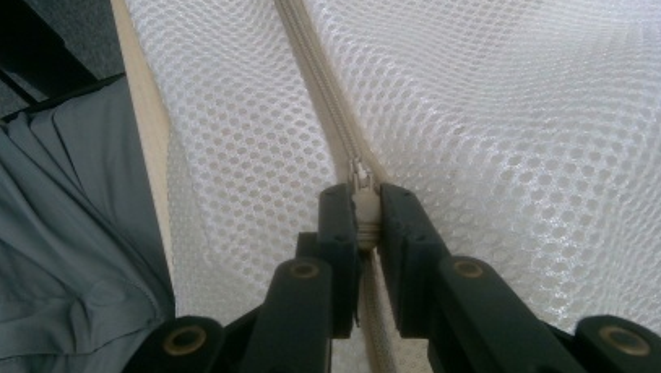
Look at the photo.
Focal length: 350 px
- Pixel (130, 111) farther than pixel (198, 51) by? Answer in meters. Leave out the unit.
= 0.097
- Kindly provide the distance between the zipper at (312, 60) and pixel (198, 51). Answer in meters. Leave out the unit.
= 0.048
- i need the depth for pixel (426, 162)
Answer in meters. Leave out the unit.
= 0.122
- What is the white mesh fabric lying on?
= A light wooden surface
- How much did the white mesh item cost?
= I can't tell the price of the mesh item from the photo.
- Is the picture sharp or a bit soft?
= A bit soft and grainy
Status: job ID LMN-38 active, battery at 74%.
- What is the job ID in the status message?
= The job ID is LMN-38.
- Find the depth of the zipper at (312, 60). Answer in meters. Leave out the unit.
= 0.113
